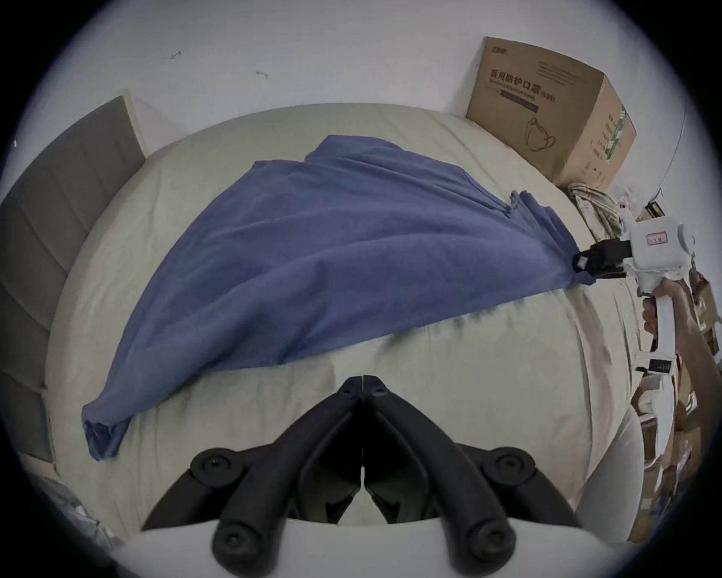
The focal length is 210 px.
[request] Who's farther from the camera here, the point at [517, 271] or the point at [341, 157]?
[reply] The point at [341, 157]
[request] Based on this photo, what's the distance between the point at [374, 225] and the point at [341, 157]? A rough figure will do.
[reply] 166mm
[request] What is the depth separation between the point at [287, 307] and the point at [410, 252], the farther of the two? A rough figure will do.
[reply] 33mm
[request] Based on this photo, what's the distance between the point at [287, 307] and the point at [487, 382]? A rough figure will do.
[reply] 179mm
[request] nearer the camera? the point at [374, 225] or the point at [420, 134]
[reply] The point at [374, 225]
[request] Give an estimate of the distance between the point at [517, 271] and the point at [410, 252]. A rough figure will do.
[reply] 140mm
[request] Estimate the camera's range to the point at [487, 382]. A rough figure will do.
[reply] 150mm
